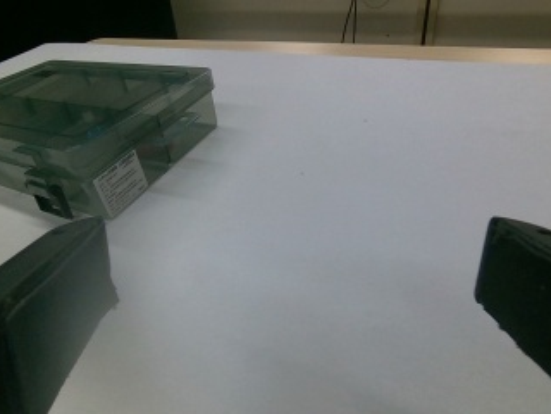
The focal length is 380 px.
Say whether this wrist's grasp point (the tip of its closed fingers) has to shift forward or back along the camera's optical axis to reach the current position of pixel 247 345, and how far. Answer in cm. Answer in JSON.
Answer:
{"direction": "forward", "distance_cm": 4.0}

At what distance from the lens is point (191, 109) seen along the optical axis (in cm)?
26.7

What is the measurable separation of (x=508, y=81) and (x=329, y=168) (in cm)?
17.3

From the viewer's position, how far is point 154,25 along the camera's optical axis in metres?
1.274

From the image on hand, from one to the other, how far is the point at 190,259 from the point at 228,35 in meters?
1.685

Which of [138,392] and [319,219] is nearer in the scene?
[138,392]

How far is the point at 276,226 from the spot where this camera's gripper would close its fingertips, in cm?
9.2

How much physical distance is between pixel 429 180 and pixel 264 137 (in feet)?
0.398

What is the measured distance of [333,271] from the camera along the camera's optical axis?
17.7 centimetres

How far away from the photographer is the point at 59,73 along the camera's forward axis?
33.5 cm

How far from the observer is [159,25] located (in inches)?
51.05

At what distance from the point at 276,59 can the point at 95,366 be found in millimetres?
345

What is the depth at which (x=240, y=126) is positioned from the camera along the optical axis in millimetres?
300

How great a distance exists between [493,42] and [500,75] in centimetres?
123.9

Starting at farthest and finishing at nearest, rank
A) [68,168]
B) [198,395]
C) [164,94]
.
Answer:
[164,94] → [68,168] → [198,395]

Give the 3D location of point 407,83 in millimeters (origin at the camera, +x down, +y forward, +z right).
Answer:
(-103, 319, 110)

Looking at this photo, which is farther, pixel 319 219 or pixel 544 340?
pixel 319 219

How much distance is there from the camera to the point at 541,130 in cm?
24.3

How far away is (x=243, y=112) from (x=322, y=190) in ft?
0.427

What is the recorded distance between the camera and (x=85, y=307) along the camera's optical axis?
0.079 meters

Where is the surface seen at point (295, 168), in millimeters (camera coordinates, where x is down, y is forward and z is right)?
(-25, 246, 13)

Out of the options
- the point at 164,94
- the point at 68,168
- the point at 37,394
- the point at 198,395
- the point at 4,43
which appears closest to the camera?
the point at 37,394

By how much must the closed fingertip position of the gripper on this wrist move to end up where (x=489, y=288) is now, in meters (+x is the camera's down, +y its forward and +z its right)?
(0.012, -0.027, 0.044)

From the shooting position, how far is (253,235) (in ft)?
0.658

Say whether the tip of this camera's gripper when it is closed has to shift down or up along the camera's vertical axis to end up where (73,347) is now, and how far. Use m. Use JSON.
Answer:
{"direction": "down", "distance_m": 0.023}

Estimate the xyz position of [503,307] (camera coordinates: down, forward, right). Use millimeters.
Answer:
(22, 82, 49)

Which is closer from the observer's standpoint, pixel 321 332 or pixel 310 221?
pixel 321 332
